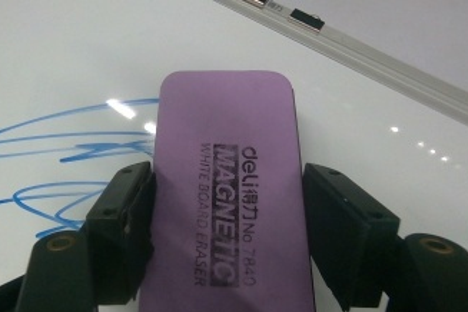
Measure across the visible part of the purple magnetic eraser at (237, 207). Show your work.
True span ≈ 4.1 cm
Edge pixels: (155, 207), (302, 207)
Span in the image = 302 − 155 = 147 px
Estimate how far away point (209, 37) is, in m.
0.16
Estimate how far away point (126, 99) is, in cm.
14.8
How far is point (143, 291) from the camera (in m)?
0.08
